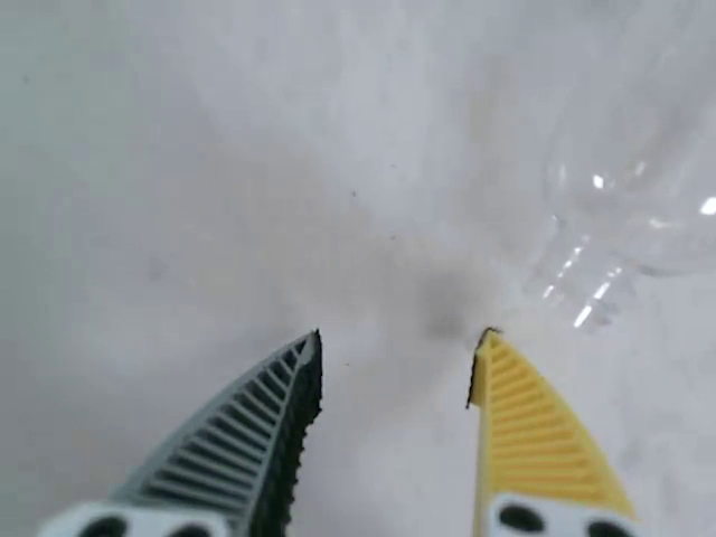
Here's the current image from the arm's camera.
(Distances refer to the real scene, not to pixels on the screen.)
Input: Could you work out the distance between the spot at pixel (700, 432) and the spot at pixel (40, 422)?
Output: about 23.3 centimetres
Input: Using depth, how far is the spot at pixel (685, 498) from the spot at pixel (347, 483)?
Output: about 11.4 centimetres
Input: Please verify whether the lens is less than 31 centimetres from the spot at pixel (367, 450). Return a boolean.
Output: true
Input: Compared with the spot at pixel (17, 427), is the spot at pixel (700, 432) farther from the camera? Return a boolean.
Output: false
Input: Which of the spot at pixel (685, 498) or the spot at pixel (40, 422) is the shorter distance from the camera?
Output: the spot at pixel (685, 498)
Input: What's the straight distance from the spot at pixel (17, 427) over to the spot at pixel (367, 450)?
Output: about 13.4 centimetres
Input: What is the depth value of the spot at pixel (347, 483)?
Output: about 18.4 centimetres
